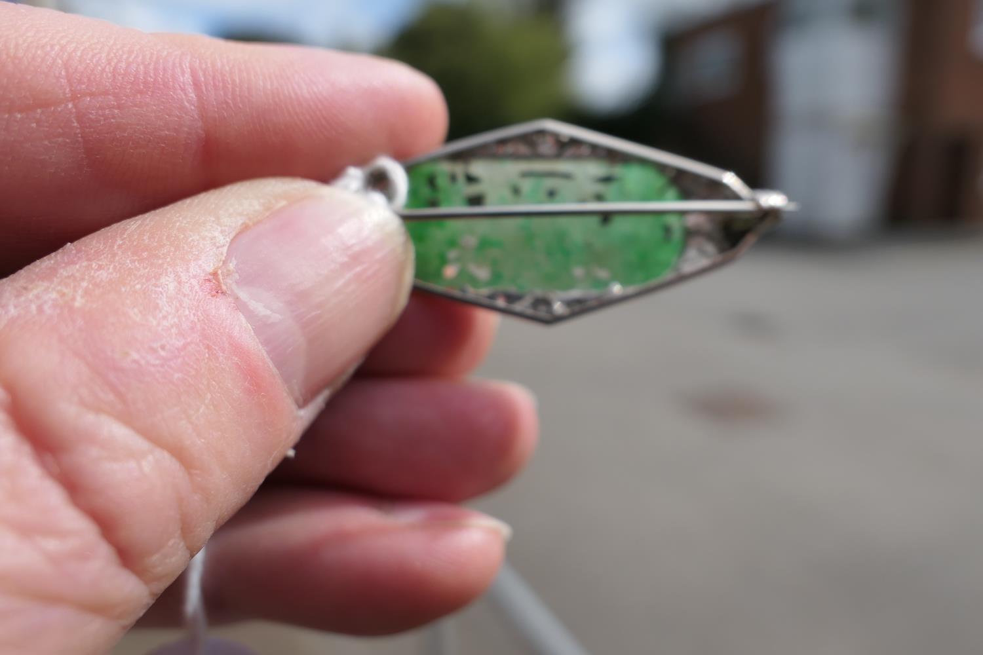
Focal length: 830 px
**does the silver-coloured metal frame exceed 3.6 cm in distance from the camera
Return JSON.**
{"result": true}

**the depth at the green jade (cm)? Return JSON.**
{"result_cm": 6.7}

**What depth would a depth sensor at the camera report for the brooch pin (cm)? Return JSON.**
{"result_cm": 6.6}

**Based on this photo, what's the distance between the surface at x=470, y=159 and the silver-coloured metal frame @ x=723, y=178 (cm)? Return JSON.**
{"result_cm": 2.0}

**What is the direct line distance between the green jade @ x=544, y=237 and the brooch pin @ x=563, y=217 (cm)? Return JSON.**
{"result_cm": 0.2}

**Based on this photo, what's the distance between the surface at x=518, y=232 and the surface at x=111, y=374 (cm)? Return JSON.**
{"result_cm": 3.3}

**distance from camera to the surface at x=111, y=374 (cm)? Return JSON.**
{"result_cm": 4.5}

